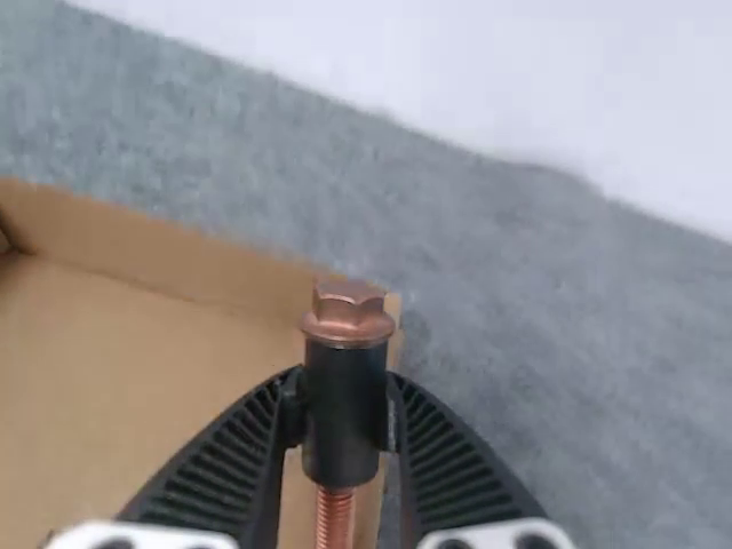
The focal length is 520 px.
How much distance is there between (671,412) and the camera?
30.0 centimetres

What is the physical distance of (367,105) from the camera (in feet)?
1.093

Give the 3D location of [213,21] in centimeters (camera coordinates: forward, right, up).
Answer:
(31.0, -8.8, 14.8)

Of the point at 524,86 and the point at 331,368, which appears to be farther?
the point at 524,86

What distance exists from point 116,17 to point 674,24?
0.312 metres

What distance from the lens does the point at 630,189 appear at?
0.355 meters

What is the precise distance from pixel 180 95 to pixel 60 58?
0.068 meters

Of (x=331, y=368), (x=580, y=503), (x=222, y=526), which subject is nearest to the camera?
(x=222, y=526)

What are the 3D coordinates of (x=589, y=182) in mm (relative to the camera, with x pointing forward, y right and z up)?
(355, 156, 60)

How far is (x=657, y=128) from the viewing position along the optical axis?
316mm

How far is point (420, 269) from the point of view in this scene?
0.302 meters

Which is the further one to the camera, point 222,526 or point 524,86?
point 524,86

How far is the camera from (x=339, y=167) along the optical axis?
31.5 cm

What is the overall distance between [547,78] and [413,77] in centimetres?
7.7

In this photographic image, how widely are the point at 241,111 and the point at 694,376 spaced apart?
31.9 centimetres

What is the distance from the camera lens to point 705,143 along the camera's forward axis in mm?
321

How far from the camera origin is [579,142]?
334mm
